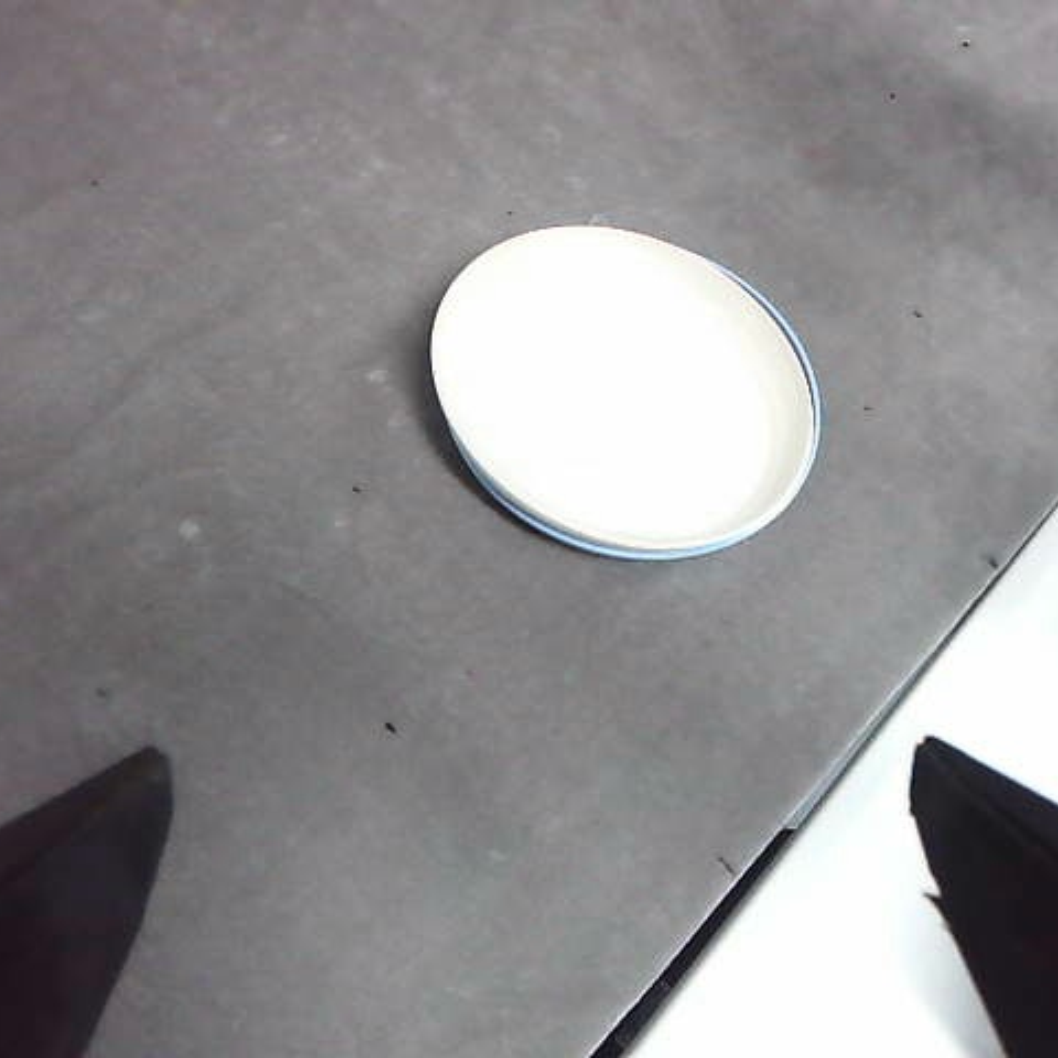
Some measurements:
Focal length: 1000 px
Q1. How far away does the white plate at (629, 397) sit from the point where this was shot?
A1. 532 mm

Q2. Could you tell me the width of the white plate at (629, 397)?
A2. 202 mm

